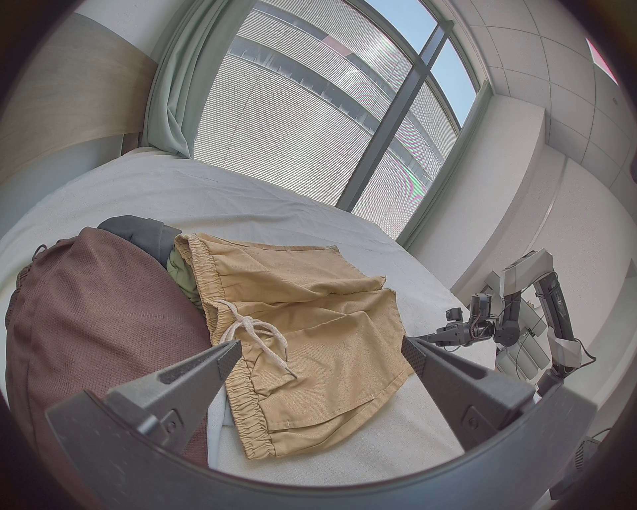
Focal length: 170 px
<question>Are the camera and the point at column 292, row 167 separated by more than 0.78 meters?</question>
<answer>yes</answer>
